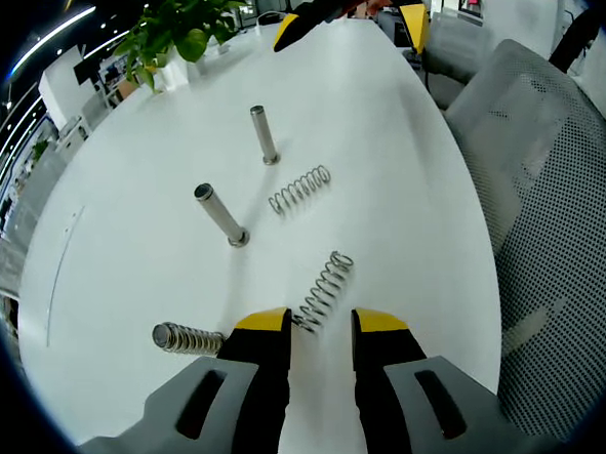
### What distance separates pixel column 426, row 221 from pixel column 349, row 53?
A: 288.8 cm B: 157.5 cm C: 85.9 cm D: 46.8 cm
D: 46.8 cm

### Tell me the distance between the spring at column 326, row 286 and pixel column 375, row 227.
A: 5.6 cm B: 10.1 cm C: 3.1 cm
A: 5.6 cm

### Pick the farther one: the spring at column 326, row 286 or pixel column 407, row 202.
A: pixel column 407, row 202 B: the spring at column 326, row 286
A: pixel column 407, row 202

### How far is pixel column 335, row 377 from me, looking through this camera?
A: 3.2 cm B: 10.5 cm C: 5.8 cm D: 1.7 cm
B: 10.5 cm

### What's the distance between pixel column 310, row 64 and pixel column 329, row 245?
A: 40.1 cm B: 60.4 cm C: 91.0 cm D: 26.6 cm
A: 40.1 cm

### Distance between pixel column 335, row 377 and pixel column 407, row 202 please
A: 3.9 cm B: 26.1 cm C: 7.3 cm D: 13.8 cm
D: 13.8 cm

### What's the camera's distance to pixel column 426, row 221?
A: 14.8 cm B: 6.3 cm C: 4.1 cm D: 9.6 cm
A: 14.8 cm

